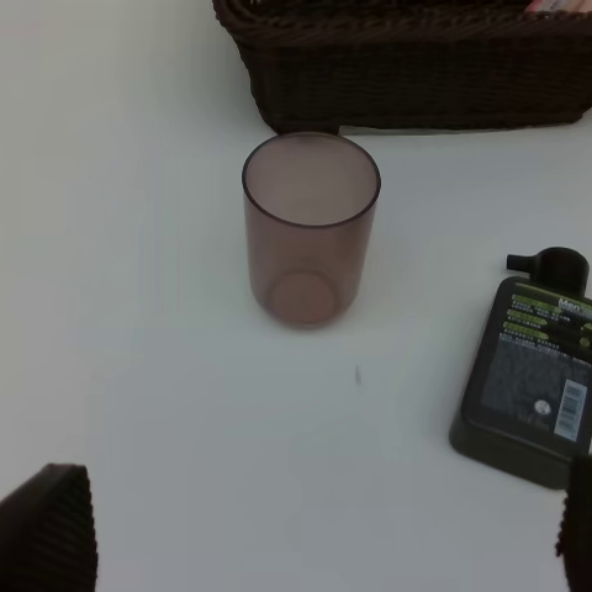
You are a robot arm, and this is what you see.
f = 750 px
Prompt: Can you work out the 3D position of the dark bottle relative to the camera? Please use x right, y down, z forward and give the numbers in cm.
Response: (10.7, 5.8, 37.1)

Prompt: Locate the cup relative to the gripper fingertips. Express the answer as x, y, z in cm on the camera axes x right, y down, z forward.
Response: (-0.2, -9.5, 29.0)

